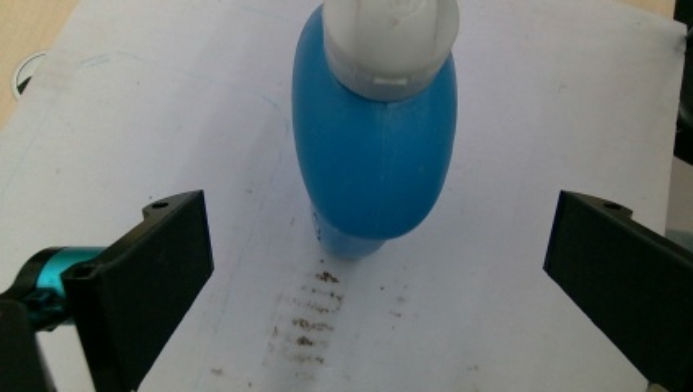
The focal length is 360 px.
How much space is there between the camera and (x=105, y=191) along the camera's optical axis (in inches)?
10.15

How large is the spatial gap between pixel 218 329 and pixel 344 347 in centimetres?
8.7

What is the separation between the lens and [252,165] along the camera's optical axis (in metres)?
0.267

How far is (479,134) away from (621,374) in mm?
199

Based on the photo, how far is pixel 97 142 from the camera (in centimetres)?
26.5

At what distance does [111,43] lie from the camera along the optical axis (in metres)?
0.284

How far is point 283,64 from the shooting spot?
28.6 cm

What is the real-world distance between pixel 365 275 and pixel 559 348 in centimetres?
14.8

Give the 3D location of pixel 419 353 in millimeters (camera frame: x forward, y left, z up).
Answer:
(245, -50, -109)

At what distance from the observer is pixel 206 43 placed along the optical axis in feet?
0.942

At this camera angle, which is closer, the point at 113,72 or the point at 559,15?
the point at 113,72

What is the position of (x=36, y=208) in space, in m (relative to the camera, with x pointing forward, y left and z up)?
(0.253, 0.223, -0.009)

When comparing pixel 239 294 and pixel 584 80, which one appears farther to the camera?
pixel 584 80

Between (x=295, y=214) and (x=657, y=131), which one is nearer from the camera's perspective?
(x=295, y=214)

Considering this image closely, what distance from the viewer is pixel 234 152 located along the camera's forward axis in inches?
10.58

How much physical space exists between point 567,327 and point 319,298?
7.09 inches

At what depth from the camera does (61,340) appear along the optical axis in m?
0.235

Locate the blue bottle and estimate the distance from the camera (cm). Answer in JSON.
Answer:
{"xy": [376, 154], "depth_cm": 10.2}
